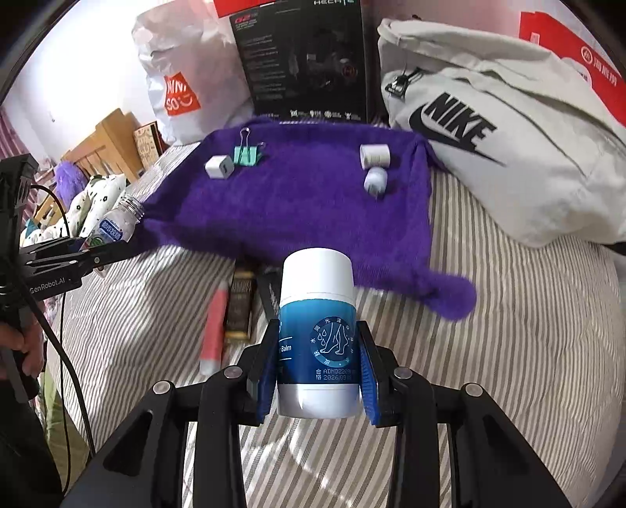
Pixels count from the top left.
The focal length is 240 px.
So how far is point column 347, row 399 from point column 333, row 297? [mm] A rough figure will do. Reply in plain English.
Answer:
From point column 347, row 399 to point column 333, row 297 it is 42 millimeters.
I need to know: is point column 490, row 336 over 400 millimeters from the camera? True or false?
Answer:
false
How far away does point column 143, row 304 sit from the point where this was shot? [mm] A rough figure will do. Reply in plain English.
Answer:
The picture puts point column 143, row 304 at a depth of 220 millimeters.
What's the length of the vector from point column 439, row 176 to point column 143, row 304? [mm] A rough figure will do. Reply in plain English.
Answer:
Measured point to point, point column 439, row 176 and point column 143, row 304 are 390 millimeters apart.
